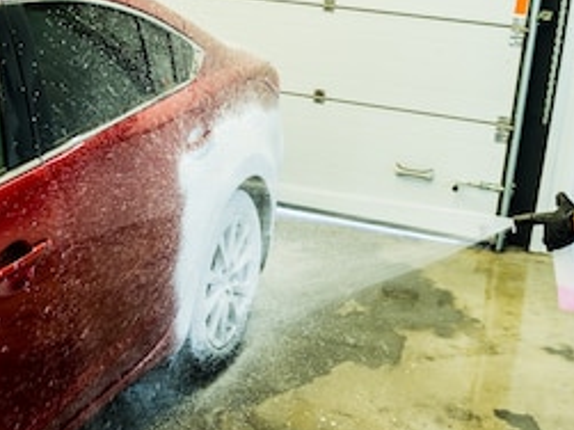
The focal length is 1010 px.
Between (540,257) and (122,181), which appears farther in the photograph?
(540,257)

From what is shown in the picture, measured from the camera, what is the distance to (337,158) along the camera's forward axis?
6.38 metres

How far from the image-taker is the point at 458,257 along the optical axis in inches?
232

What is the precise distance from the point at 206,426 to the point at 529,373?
1.54m

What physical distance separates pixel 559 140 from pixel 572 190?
313 millimetres

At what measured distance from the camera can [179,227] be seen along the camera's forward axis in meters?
3.20

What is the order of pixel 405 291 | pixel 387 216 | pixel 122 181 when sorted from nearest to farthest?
pixel 122 181
pixel 405 291
pixel 387 216

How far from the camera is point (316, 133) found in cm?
638

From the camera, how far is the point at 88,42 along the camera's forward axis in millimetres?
2909

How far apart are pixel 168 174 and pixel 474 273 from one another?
9.62 ft

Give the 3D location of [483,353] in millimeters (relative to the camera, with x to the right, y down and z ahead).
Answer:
(866, 610, 4578)

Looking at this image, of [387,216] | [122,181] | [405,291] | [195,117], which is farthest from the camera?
[387,216]

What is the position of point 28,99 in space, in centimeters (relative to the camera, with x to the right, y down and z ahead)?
(-66, -29, 252)

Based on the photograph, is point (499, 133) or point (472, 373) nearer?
point (472, 373)

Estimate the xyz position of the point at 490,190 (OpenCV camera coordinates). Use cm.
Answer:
(121, -15, 612)

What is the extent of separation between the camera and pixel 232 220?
384cm

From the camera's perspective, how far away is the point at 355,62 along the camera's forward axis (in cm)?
622

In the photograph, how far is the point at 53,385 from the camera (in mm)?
2613

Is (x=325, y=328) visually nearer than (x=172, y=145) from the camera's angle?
No

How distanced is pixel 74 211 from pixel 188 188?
0.75m

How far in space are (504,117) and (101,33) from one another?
137 inches

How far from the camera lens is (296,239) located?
19.5 ft

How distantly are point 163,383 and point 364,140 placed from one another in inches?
111
